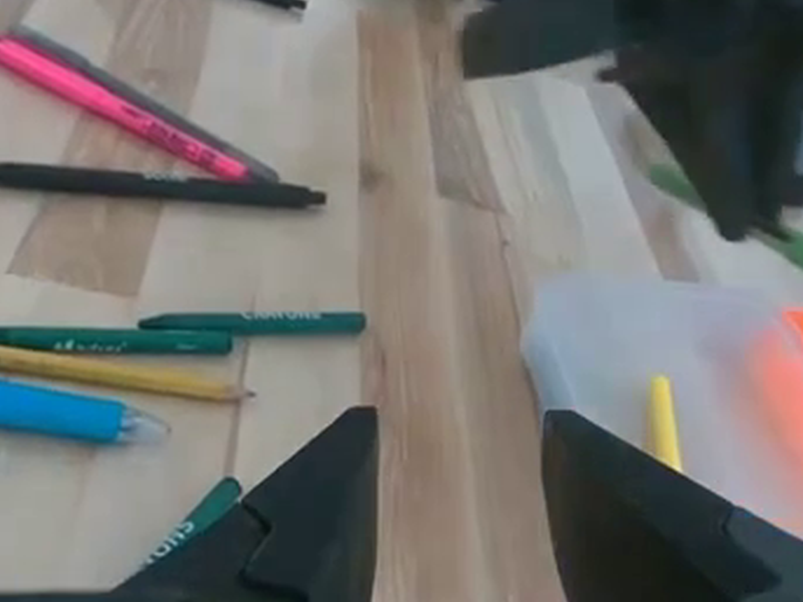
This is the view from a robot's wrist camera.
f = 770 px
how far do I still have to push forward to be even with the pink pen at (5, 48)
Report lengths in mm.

about 276 mm

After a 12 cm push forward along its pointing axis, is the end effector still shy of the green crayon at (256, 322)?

yes

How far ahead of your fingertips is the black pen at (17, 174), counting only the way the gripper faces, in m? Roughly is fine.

about 0.20 m

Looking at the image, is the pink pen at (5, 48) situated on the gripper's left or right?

left

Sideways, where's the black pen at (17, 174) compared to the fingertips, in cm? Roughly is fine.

16 cm left

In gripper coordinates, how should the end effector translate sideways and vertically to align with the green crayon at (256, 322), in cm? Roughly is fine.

6 cm left and 5 cm down

